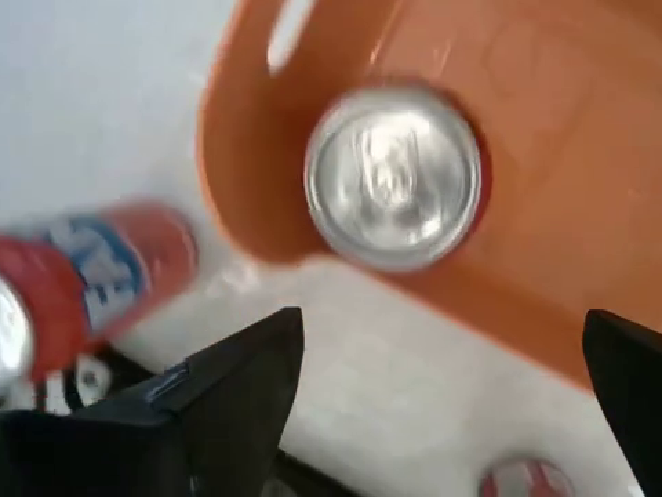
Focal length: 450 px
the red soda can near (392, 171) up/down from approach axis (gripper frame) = 3.1 centimetres up
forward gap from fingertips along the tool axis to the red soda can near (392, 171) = 4.8 centimetres
